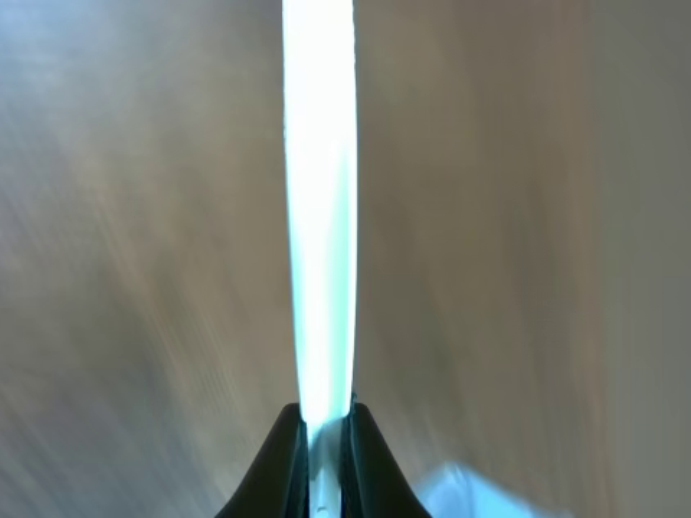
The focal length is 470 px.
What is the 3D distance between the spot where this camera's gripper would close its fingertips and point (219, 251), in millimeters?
167

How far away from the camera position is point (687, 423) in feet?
1.42

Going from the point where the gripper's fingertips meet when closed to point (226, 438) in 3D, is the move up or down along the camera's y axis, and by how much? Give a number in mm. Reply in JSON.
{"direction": "down", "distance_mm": 69}

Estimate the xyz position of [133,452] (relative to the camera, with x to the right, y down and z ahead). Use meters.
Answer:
(-0.111, 0.101, 0.238)

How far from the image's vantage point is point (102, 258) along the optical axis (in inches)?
8.46

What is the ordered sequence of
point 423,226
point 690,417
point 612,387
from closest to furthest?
1. point 423,226
2. point 690,417
3. point 612,387

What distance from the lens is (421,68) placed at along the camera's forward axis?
0.966 feet

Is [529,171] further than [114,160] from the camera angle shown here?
Yes

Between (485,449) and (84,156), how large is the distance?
1.203 feet

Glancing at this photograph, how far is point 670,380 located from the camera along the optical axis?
0.43m

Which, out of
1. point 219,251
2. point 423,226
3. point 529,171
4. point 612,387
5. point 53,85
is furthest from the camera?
point 612,387

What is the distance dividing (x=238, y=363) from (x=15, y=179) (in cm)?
14.0

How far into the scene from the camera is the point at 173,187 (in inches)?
8.93

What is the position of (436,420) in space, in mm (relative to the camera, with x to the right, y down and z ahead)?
(69, 123, 357)

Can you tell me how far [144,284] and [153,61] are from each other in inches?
4.16

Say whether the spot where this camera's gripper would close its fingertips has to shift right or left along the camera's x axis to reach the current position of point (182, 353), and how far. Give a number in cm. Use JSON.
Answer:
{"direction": "left", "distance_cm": 8.2}

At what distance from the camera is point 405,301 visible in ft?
1.05

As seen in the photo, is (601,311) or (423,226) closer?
(423,226)

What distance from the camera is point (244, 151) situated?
0.797ft

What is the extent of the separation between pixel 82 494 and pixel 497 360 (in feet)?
0.98

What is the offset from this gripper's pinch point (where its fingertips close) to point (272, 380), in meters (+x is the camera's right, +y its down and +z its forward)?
(-0.039, 0.038, 0.180)

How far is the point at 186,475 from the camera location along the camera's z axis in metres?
0.26

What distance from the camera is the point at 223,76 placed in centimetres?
23.1

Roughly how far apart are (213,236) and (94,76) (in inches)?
3.55

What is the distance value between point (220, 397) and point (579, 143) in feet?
1.12

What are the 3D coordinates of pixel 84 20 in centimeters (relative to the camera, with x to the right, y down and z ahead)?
(-11.3, -10.3, 19.6)

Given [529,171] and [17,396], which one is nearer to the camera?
[17,396]
